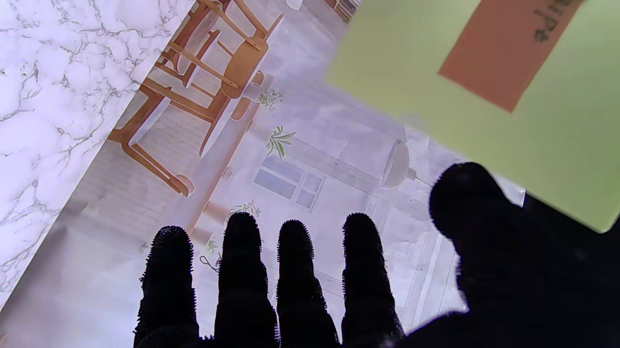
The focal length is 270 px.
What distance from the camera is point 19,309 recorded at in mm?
386

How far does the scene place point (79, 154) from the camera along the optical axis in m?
0.365

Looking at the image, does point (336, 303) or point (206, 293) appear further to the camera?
point (336, 303)

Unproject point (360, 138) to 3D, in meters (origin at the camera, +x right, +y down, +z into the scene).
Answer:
(0.149, -0.102, 0.693)

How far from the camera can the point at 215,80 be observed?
0.606 m

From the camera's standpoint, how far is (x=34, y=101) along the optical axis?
0.813 feet

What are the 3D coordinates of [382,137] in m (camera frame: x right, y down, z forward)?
(0.212, -0.107, 0.712)

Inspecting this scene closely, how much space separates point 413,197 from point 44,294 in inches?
29.89

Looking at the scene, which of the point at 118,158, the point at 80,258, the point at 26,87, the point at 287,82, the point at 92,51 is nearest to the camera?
the point at 26,87

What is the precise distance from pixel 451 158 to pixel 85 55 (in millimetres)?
822

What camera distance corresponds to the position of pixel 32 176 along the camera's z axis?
0.298 metres

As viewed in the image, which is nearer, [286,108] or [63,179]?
[63,179]

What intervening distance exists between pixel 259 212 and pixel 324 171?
18.3 cm

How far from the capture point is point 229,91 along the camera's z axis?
2.017 ft

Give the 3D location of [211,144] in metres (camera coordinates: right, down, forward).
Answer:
(-0.202, -0.072, 0.583)

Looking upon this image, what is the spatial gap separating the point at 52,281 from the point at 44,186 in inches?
7.20

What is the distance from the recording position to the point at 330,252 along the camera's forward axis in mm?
605

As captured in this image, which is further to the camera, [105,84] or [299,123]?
[299,123]

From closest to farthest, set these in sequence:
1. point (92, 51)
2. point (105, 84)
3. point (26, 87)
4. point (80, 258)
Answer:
1. point (26, 87)
2. point (92, 51)
3. point (105, 84)
4. point (80, 258)

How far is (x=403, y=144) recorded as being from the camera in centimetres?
72.5

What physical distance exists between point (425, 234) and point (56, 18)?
0.761m

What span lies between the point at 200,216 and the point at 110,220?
15.4 cm

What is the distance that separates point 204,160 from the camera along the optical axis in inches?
22.48
